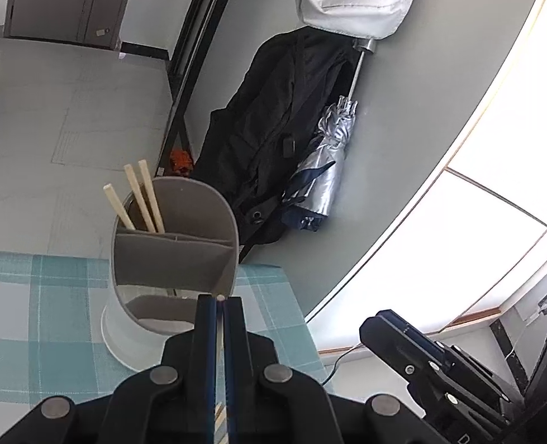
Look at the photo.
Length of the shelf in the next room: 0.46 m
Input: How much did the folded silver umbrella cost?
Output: Can't tell from the photo.
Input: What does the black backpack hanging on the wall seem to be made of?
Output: It seems to be made of fabric.
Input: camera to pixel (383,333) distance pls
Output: Approx. 186 mm
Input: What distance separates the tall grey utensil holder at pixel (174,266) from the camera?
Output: Approx. 293 mm
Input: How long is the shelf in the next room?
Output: The shelf in the next room is 0.46 m long.
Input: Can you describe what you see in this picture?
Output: You see a grey divided holder with a few light-coloured sticks in it on a blue-green checked cloth, with a black bag and a folded silver umbrella hanging behind it and black gripper parts in the foreground.
